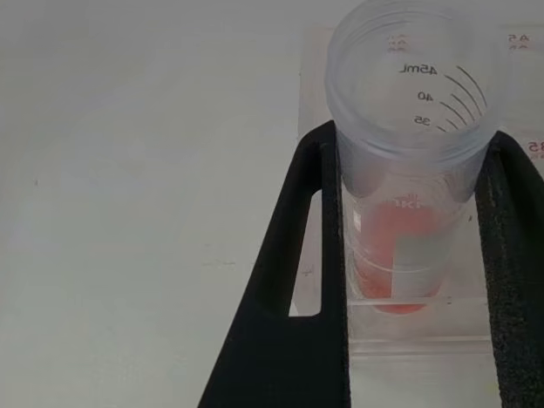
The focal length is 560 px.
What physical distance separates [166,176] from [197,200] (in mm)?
18

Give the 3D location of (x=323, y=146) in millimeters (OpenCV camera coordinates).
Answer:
(11, -12, 119)

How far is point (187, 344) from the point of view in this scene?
0.21 m

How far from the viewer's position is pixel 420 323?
0.20 metres

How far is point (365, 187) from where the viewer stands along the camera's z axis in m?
0.11

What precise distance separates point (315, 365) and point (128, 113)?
20.0 cm

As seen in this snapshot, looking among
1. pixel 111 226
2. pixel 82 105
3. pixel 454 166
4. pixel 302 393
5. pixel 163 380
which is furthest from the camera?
pixel 82 105

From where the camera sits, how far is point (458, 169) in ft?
0.34

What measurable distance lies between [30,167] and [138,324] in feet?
0.28

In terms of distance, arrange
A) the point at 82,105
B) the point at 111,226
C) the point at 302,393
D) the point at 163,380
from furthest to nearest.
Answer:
1. the point at 82,105
2. the point at 111,226
3. the point at 163,380
4. the point at 302,393

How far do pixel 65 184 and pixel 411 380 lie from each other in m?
0.15

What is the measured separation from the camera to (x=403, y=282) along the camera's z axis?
0.469 ft

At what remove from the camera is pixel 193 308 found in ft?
0.70

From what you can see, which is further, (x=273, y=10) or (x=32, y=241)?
(x=273, y=10)

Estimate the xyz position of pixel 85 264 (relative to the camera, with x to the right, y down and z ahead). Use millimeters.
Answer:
(-68, 22, 226)

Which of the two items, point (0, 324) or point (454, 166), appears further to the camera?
point (0, 324)

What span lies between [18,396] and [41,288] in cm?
3.7

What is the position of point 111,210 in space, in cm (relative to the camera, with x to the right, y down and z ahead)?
(-6.2, 0.2, 23.4)

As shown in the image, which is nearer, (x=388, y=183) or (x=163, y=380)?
(x=388, y=183)

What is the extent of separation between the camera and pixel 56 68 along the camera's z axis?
26.9 cm

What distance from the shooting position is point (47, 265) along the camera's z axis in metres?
0.23

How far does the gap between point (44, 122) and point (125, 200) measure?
0.184ft

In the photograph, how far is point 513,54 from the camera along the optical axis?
23.6 cm
